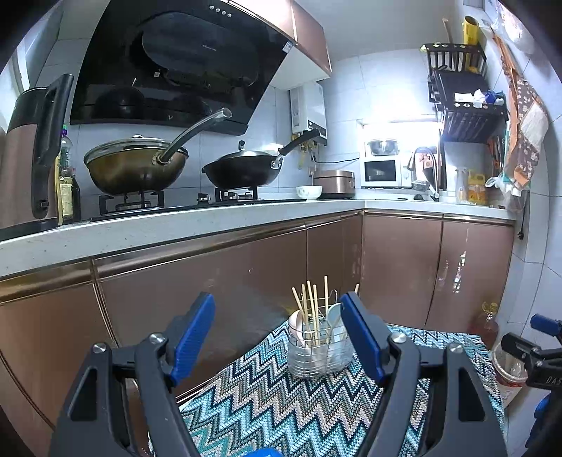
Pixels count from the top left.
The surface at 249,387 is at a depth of 1 foot.
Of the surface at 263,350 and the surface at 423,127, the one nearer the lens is the surface at 263,350.
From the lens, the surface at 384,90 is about 4 feet away.
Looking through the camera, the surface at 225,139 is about 3 feet away.
